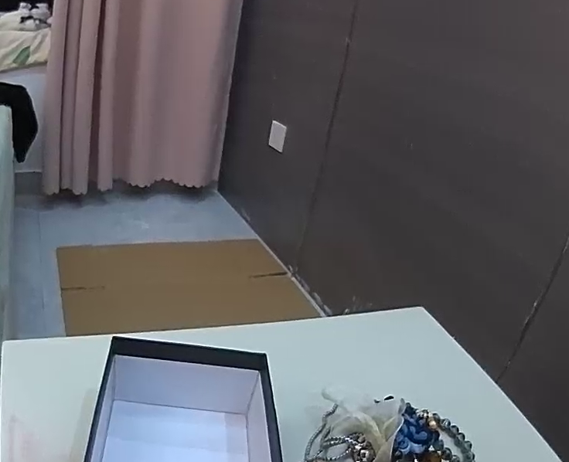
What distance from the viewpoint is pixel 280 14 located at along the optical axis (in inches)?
59.00

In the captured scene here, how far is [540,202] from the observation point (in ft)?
2.438

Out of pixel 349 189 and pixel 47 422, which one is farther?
pixel 349 189

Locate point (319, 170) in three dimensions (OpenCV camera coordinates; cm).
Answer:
(10.2, -17.2, 134.2)

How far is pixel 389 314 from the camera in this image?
1.654 ft

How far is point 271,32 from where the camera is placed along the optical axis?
1553 millimetres

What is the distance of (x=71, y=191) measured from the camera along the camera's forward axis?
1.675 m

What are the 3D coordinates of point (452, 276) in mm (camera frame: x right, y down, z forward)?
(342, 79, 920)

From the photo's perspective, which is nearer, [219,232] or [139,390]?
[139,390]

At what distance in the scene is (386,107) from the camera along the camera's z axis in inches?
43.06

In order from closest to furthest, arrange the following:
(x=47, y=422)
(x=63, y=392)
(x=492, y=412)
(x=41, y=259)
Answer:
(x=47, y=422) → (x=63, y=392) → (x=492, y=412) → (x=41, y=259)

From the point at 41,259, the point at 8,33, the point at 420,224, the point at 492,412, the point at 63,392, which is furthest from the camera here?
the point at 8,33

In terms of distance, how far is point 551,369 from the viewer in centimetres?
69.9

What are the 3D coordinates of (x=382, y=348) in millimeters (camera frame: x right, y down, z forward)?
(97, 110, 448)

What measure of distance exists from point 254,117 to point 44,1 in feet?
2.938

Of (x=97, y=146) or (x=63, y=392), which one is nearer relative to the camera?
(x=63, y=392)

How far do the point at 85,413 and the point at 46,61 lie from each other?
5.095 ft

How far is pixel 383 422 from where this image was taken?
30.3 centimetres

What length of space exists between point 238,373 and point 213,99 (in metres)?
1.532

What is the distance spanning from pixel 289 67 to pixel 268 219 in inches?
20.29

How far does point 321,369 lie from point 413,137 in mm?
745

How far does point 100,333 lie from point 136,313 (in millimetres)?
122

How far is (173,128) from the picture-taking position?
1730 mm
